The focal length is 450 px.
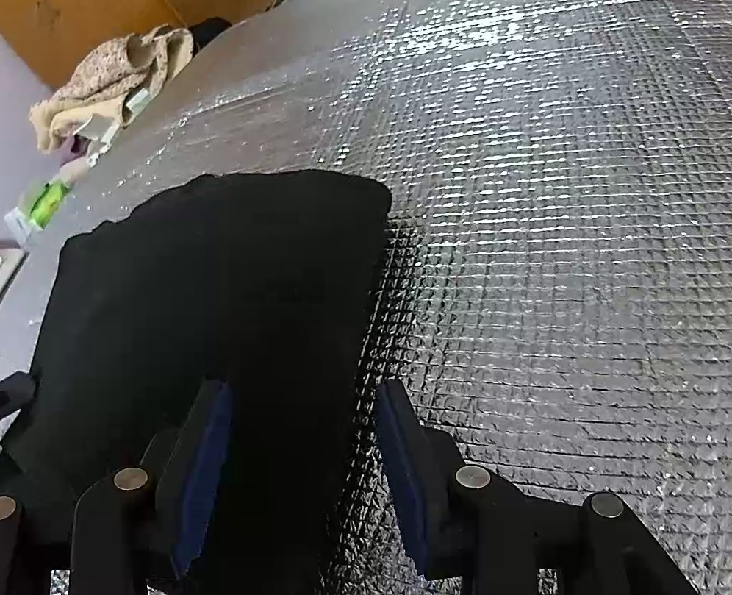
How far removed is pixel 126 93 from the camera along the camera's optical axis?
0.813 meters

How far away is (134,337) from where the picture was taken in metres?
0.163

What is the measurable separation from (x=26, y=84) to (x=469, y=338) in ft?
6.213

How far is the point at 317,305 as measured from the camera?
0.149 meters

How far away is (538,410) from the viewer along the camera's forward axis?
0.398 feet

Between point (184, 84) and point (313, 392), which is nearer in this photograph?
point (313, 392)

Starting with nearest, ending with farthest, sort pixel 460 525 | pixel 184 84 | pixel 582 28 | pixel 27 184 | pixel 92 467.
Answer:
pixel 460 525, pixel 92 467, pixel 582 28, pixel 184 84, pixel 27 184

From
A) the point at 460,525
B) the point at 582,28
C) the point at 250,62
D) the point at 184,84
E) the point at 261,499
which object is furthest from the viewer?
the point at 184,84

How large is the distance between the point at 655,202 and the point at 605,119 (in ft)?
0.172

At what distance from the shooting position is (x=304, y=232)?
161 millimetres

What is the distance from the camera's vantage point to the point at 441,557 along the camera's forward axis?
6.7cm

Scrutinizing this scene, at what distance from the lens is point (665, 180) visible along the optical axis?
0.140 metres

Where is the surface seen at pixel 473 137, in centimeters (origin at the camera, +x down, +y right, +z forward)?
(-7.3, 5.1, 19.8)

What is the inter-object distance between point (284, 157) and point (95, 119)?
0.802 metres

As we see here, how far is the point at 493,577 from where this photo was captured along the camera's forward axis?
0.057 meters

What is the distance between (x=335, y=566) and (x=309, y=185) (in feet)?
0.447

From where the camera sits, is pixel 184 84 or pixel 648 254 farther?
pixel 184 84

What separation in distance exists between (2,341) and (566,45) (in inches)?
20.61

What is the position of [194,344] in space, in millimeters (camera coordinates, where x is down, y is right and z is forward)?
(17, -59, 150)

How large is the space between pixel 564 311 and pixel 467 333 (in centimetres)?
3.2

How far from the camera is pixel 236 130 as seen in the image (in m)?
0.325

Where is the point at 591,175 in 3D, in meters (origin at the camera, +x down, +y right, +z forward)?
(-0.045, 0.088, 0.156)

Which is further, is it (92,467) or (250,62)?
(250,62)
